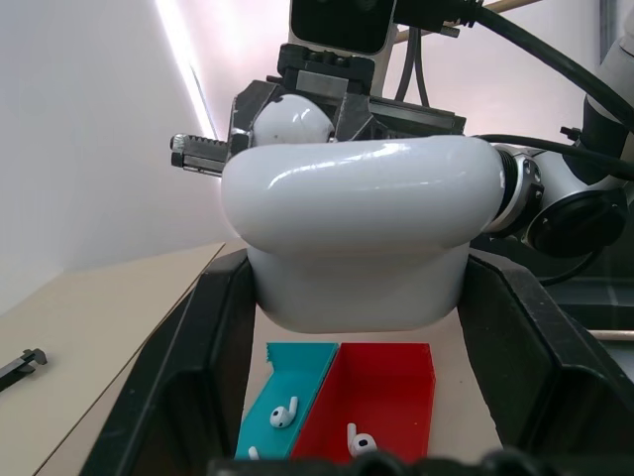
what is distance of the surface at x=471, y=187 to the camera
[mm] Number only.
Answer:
69
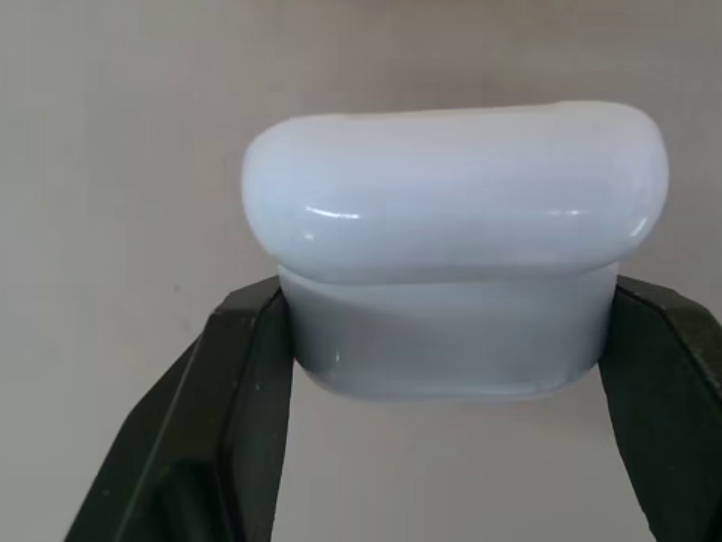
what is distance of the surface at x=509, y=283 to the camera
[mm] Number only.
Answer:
79
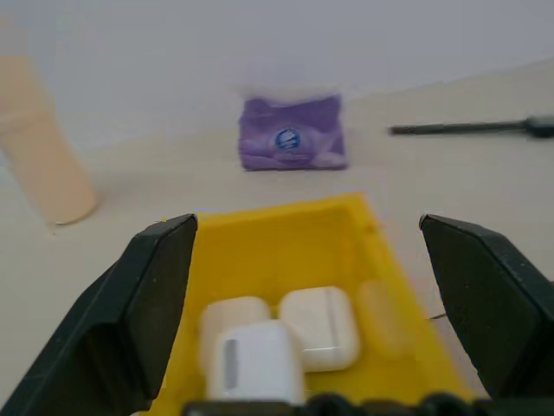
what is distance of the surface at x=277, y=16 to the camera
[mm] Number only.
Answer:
448
